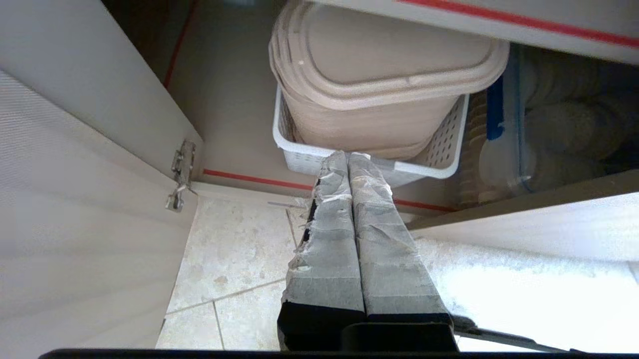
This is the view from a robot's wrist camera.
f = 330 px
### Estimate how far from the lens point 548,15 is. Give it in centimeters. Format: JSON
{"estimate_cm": 24.6}

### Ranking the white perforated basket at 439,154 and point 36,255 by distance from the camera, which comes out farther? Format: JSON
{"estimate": "white perforated basket at 439,154"}

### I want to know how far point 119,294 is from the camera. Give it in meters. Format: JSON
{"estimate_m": 0.387}

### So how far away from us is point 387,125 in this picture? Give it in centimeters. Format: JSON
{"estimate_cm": 42.8}

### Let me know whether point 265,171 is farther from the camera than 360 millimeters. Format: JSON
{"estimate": true}

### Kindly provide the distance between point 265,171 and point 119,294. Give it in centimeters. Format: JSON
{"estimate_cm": 31.3}

